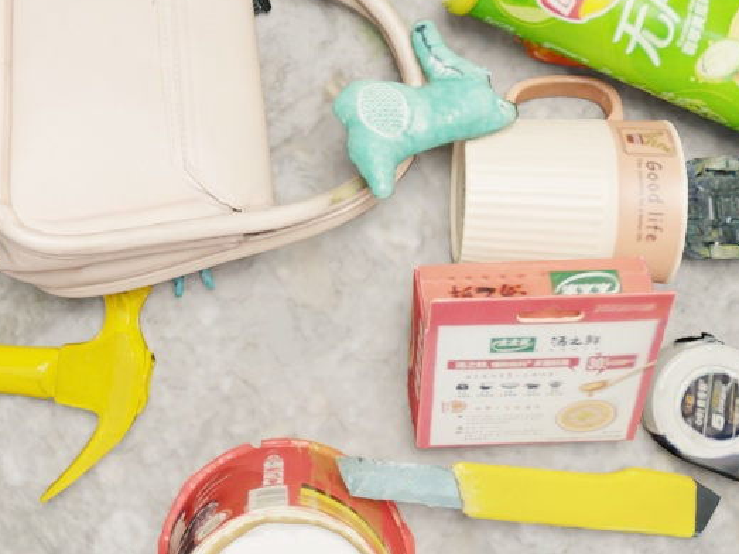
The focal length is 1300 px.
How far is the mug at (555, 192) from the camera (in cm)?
67.4
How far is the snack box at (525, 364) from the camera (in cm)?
64.0
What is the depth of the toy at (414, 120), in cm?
64.1
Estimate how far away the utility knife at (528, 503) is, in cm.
65.6
